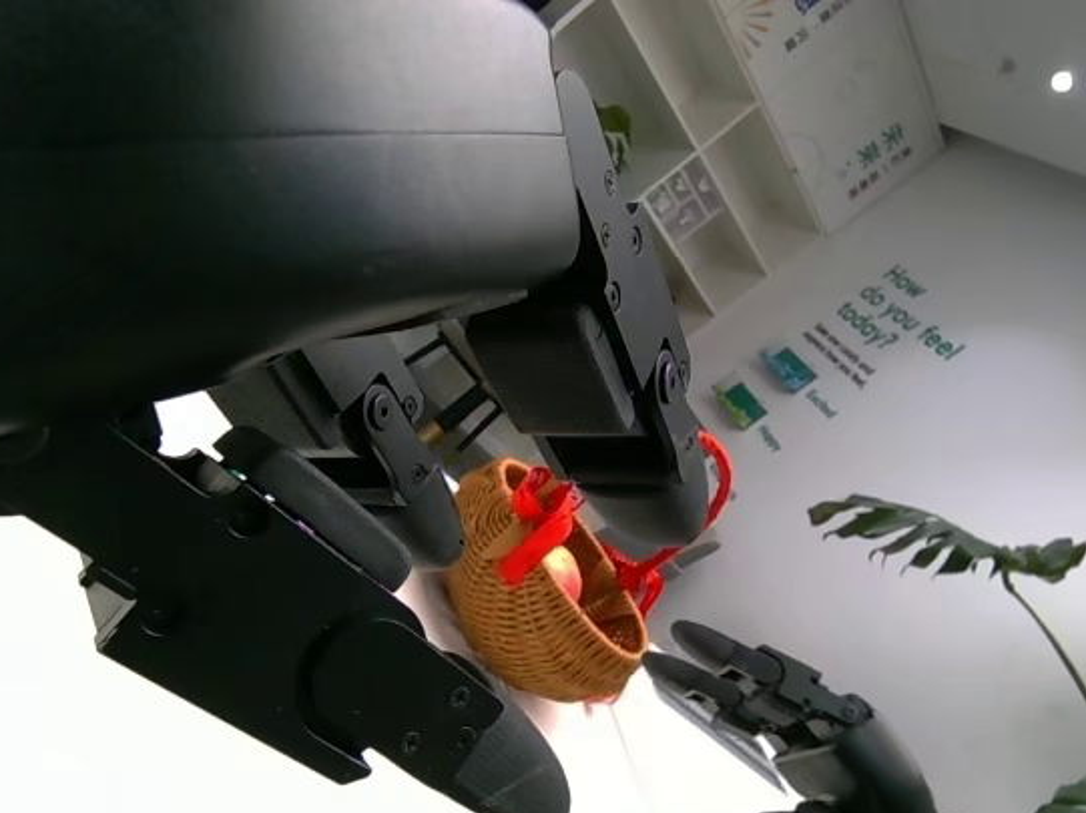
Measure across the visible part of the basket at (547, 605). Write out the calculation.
True size ≈ 18.2 cm
Opposite edges: (469, 472), (596, 701)
Size in pixels = √((596 − 469)² + (701 − 472)²) = 262 px
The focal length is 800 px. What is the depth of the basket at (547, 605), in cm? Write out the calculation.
Depth = focal length × true size ÷ size in pixels = 800 × 18.2 ÷ 262 = 55.6 cm
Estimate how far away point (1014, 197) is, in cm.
340.7
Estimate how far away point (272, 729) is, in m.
0.098
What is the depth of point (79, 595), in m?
0.292
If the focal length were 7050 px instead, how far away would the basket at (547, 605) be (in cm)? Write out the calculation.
Depth = focal length × true size ÷ size in pixels = 7050 × 18.2 ÷ 262 = 489.7 cm
